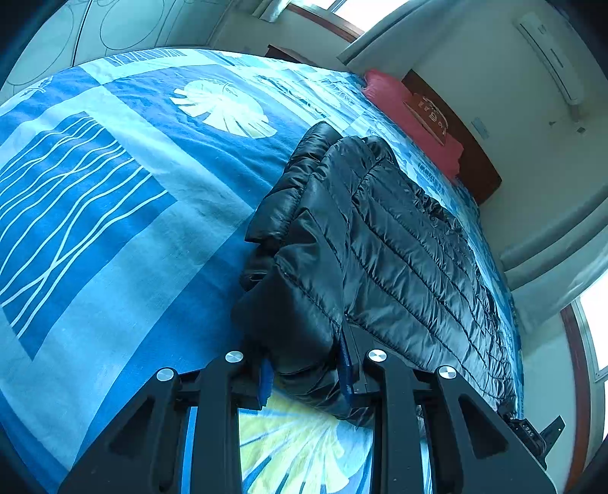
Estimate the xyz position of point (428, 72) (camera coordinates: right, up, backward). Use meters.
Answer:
(0.876, 1.296, -1.101)

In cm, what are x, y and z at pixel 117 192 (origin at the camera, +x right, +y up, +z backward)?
(-11.8, 3.7, -10.4)

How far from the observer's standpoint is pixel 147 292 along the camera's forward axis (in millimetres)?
97

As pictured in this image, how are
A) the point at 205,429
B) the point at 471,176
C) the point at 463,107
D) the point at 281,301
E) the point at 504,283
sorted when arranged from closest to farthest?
1. the point at 205,429
2. the point at 281,301
3. the point at 504,283
4. the point at 463,107
5. the point at 471,176

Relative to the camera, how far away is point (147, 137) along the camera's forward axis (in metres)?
0.13

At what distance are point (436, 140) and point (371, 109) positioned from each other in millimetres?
575

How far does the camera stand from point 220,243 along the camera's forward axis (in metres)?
0.14

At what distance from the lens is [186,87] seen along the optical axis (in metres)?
0.19

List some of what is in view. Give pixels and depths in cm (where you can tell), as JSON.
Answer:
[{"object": "red pillow", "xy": [410, 114], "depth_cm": 106.2}, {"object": "dark wooden headboard", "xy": [467, 152], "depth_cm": 132.7}, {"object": "black quilted puffer jacket", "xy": [399, 247]}, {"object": "blue patterned bedspread", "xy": [114, 228], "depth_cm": 9.6}]

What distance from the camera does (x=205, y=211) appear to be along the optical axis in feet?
0.47

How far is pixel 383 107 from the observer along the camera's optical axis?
3.394ft

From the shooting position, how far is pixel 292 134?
262 mm

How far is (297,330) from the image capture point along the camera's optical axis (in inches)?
3.55

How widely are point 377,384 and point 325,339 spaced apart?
0.103 ft

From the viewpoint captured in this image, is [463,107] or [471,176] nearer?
[463,107]

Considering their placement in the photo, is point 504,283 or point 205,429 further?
point 504,283

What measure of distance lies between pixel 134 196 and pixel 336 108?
0.52 meters

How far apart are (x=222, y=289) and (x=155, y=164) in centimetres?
10.4
